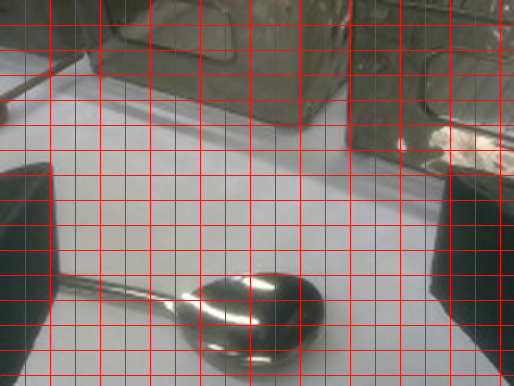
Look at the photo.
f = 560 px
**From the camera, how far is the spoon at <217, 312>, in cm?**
18.5

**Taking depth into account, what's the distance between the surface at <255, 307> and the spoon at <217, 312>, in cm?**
1.3

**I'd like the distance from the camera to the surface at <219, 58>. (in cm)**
28.4

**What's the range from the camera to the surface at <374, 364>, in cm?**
18.7

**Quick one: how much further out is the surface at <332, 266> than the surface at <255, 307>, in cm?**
3.5

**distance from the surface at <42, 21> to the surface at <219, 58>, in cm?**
13.7

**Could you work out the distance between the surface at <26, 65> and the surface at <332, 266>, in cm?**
25.7

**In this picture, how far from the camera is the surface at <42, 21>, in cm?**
34.0

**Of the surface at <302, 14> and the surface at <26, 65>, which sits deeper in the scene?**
surface at <26, 65>

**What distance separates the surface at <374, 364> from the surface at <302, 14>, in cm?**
14.4

